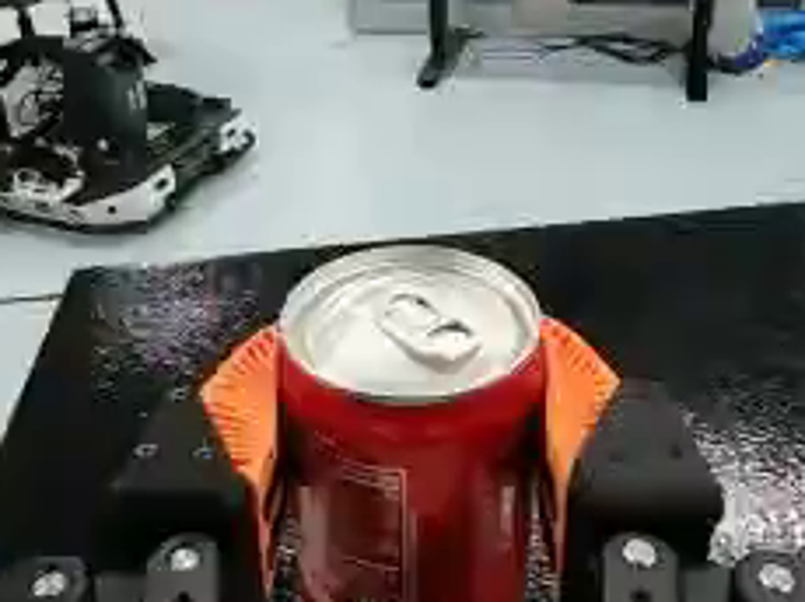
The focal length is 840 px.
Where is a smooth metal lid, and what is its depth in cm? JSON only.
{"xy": [407, 327], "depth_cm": 17.5}
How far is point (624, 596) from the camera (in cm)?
12.0
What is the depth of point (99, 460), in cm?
29.6
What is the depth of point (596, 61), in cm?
306.4
